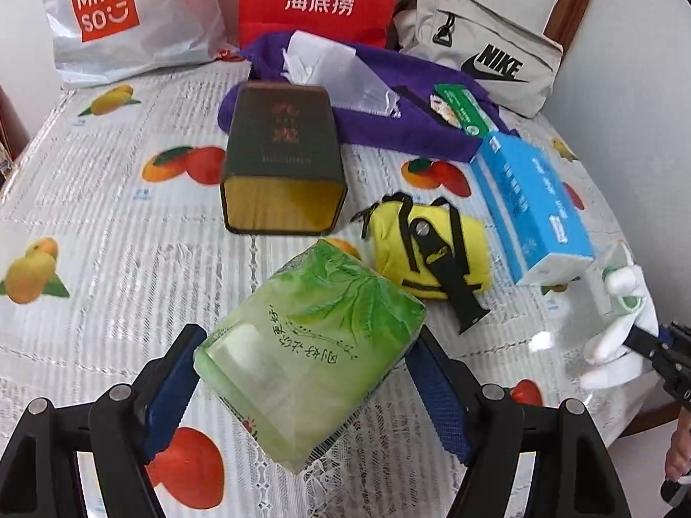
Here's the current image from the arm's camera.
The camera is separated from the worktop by 18.6 cm.
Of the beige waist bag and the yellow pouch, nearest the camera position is the yellow pouch.
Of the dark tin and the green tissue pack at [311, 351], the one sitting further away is the dark tin.
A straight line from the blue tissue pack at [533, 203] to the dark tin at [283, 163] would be 21.7 cm long.
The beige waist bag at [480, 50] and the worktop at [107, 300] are 58.7 cm apart.
